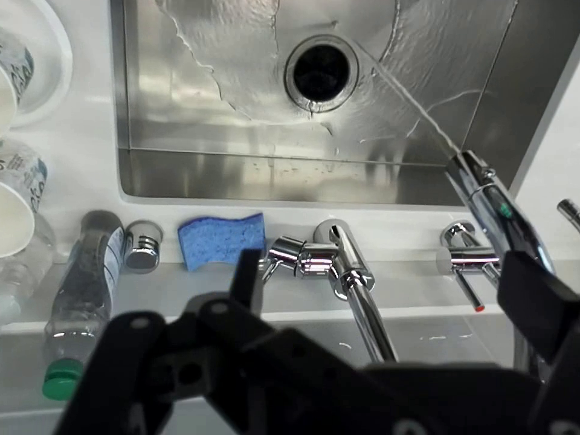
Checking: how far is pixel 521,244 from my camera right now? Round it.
0.27 meters
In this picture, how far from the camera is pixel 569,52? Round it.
0.57 meters
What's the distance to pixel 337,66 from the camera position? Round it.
0.68 meters
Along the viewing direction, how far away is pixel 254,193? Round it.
0.65 meters
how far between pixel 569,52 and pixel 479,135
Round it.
0.21 meters
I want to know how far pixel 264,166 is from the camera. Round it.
0.71 meters
